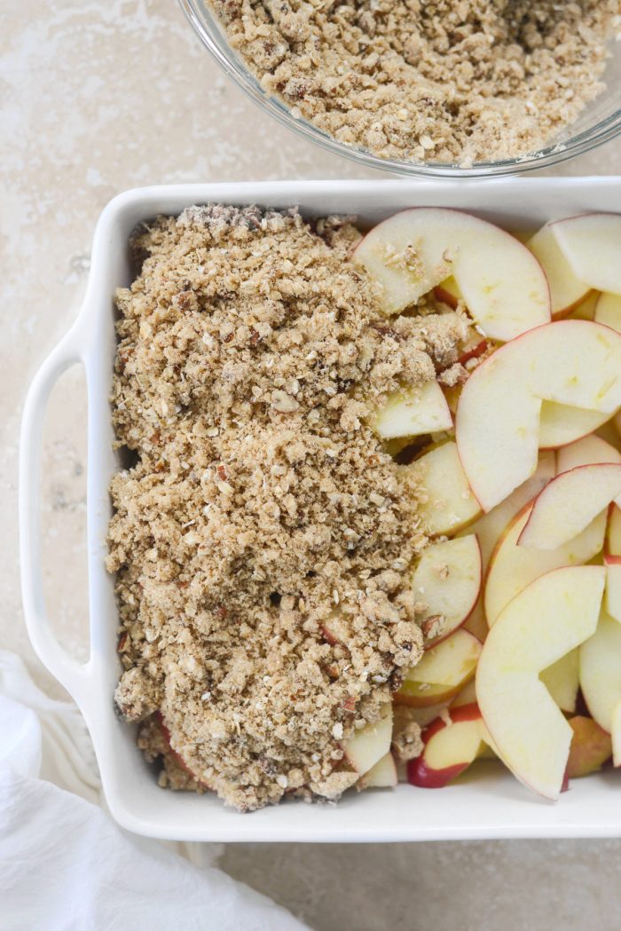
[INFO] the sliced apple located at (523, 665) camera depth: 0.454 meters
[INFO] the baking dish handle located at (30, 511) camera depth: 0.447 meters
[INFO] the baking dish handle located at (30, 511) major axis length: 0.129 meters
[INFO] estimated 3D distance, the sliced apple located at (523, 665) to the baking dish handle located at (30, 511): 0.177 meters
